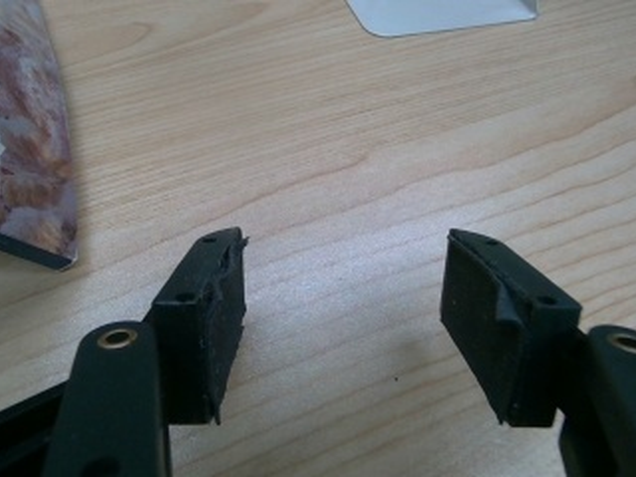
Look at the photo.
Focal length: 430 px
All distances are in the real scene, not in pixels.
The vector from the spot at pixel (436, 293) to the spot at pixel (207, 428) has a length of 0.070 m.
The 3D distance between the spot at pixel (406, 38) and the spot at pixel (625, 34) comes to 0.108 m.
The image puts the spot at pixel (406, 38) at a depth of 0.185 m.
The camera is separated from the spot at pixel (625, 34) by 0.206 m.
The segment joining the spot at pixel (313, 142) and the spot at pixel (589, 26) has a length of 0.156 m.
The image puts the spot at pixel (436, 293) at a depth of 0.123 m.
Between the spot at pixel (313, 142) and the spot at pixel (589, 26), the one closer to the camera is the spot at pixel (313, 142).
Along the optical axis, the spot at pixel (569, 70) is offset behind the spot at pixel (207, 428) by 0.088 m.
